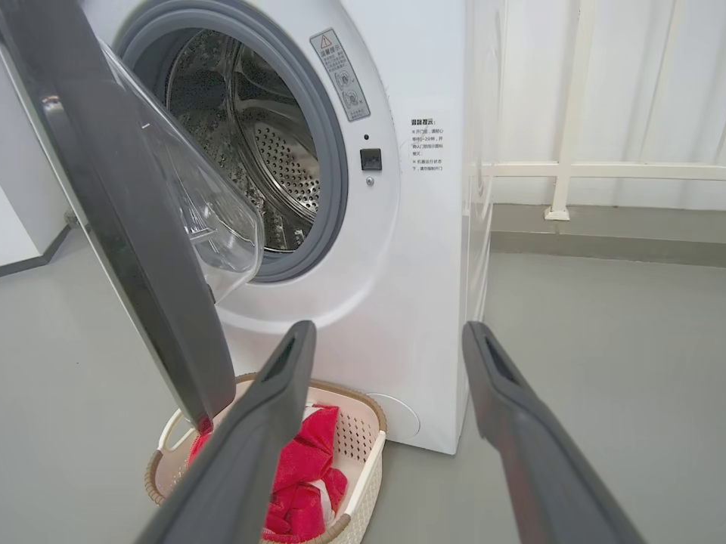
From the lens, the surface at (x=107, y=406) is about seventy-eight centimetres away.
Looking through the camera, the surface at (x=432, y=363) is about forty-seven centimetres away.
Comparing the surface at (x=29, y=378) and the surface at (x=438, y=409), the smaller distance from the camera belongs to the surface at (x=438, y=409).
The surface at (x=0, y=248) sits one hundred forty-four centimetres from the camera.
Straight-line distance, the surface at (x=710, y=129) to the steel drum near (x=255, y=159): one hundred nineteen centimetres.
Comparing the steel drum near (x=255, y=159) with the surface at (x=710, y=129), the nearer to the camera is the steel drum near (x=255, y=159).
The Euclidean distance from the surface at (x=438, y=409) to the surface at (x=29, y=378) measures one hundred centimetres.
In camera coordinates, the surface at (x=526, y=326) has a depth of eighty-three centimetres.
